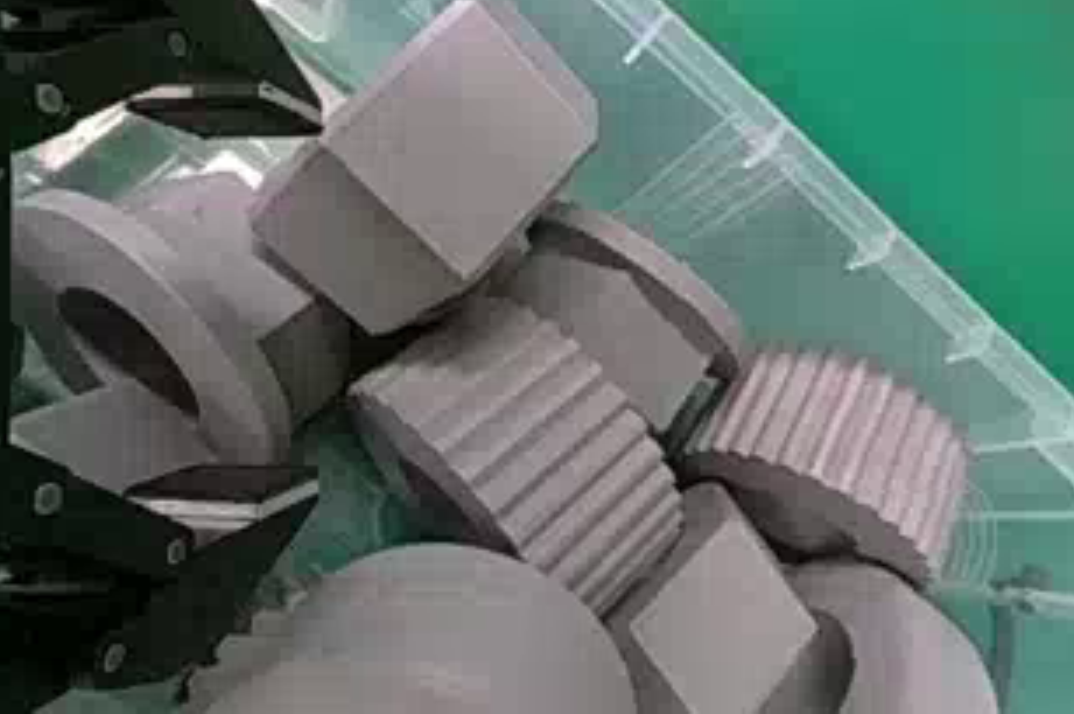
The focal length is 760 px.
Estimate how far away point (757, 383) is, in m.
0.27
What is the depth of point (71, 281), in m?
0.19
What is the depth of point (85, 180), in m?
0.27
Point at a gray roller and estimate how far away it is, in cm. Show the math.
Pixel: (495, 411)
Endpoints: (417, 344), (642, 569)
Apparent size = √((642 − 417)² + (569 − 344)²) = 318 px
True size ≈ 9.2 cm
Depth = focal length × true size ÷ apparent size = 760 × 9.2 ÷ 318 = 22.0 cm
